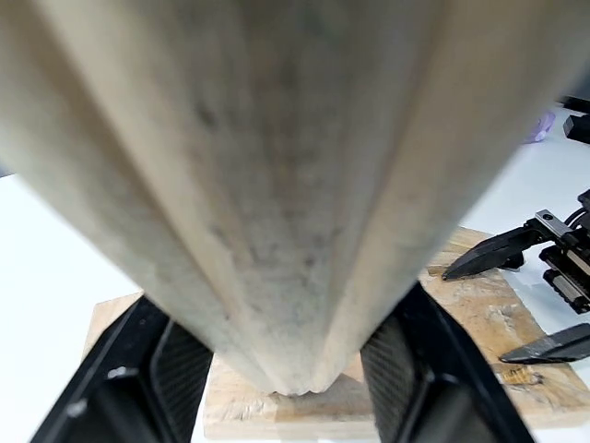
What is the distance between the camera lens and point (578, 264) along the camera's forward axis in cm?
19.5

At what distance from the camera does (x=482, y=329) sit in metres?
0.209

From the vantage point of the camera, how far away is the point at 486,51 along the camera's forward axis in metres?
0.029

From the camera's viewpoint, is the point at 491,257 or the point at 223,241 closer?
the point at 223,241

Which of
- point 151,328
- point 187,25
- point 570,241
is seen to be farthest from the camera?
point 570,241

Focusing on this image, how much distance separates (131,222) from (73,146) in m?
0.012

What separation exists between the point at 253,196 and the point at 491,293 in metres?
0.268

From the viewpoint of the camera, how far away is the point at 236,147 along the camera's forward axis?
33mm

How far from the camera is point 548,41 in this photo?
29 mm

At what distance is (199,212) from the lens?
1.58 inches

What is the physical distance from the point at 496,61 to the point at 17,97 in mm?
52

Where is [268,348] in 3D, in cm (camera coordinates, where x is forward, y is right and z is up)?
(6.8, -0.7, -2.7)

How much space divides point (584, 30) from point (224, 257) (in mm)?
53

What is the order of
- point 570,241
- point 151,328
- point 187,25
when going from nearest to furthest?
point 187,25 < point 151,328 < point 570,241

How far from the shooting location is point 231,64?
2.8 centimetres

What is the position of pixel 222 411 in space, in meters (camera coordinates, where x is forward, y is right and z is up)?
(0.122, -0.032, -0.076)

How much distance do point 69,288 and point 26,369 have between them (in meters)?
0.060

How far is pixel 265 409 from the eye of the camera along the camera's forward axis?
122mm

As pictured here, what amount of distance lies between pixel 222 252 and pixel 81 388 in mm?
39

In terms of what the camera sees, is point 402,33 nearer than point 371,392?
Yes

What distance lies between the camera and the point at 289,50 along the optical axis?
2.7 cm

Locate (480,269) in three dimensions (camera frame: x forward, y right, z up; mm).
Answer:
(241, 159, -28)
